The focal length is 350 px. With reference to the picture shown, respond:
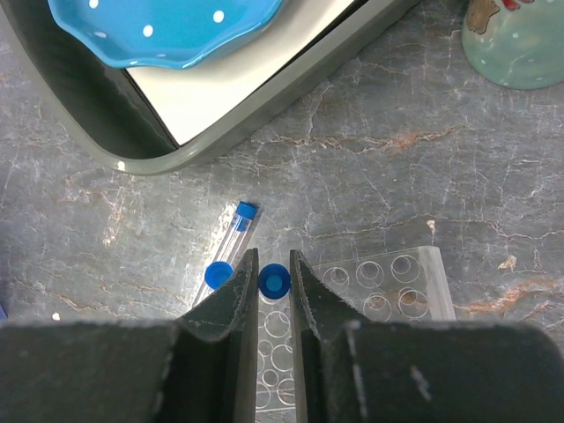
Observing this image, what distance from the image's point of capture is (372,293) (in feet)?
0.71

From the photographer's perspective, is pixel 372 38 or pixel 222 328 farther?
pixel 372 38

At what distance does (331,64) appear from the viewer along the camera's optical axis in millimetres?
204

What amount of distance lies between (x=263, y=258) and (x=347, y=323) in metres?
0.17

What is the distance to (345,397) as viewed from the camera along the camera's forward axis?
46 millimetres

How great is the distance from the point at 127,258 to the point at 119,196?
0.158ft

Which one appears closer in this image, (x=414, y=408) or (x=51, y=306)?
(x=414, y=408)

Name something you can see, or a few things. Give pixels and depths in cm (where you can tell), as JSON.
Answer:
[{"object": "clear tube rack", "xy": [388, 286]}, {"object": "upright blue-capped tube", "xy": [274, 282], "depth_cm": 14.6}]

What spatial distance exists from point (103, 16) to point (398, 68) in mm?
197

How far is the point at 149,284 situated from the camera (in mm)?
254

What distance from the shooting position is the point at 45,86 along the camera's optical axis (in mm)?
211

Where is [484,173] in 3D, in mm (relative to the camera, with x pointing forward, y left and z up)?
(208, -124, 24)

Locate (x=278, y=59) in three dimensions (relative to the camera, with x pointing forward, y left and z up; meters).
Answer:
(0.208, 0.001, 0.093)

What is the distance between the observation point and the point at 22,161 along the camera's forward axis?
29.1 centimetres

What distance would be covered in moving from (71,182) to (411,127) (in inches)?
10.29

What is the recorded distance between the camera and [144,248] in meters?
0.26

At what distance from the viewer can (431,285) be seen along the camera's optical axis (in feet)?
0.69

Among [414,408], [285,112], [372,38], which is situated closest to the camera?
[414,408]
